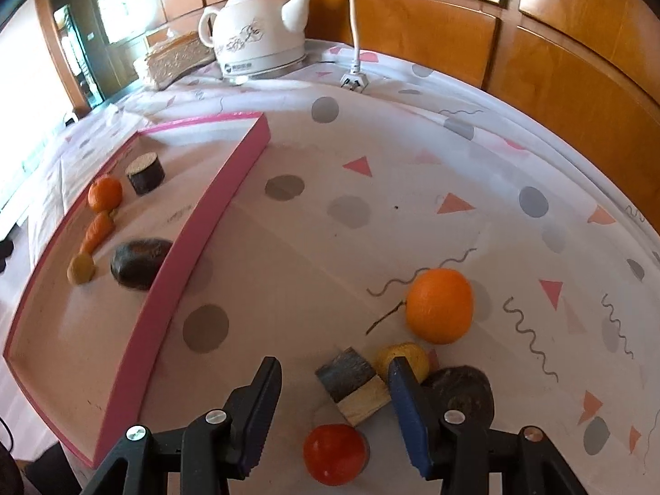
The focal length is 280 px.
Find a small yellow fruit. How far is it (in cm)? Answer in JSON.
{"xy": [417, 357], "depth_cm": 12.8}
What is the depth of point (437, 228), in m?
0.19
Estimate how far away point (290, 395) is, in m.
0.14
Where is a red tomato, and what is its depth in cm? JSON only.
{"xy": [333, 452], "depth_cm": 10.9}
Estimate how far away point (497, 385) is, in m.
0.14
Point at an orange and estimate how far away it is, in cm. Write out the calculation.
Pixel: (439, 302)
Endpoints: (439, 268), (439, 344)
Span in pixels = 344 - 268 = 76 px
Real span ≈ 3.9 cm
Depth = focal length × real span / span in pixels = 280 × 3.9 / 76 = 14.4 cm
